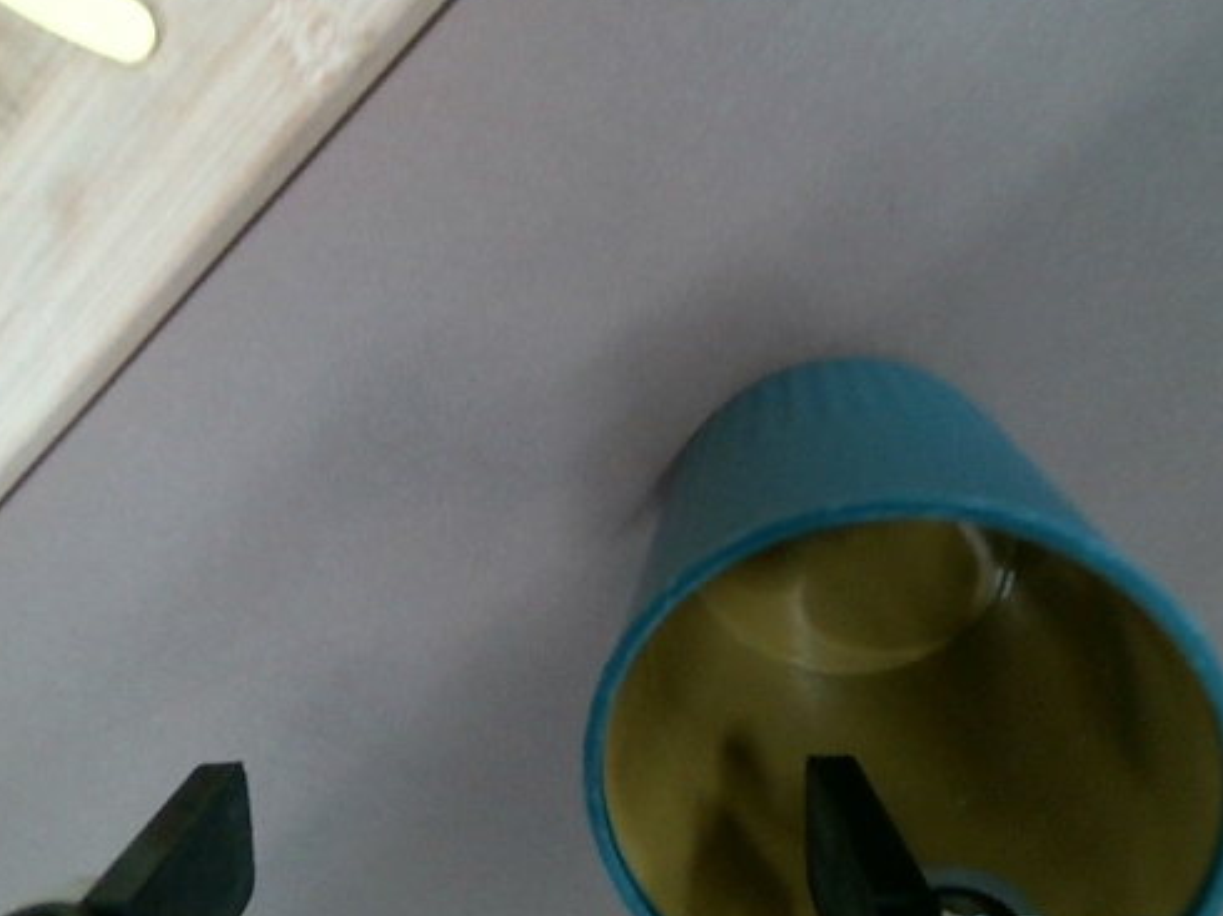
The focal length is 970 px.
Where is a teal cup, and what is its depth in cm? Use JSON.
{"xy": [912, 697], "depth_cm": 19.9}
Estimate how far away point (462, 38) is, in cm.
19.6
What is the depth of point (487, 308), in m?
0.21
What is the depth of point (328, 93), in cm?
19.3
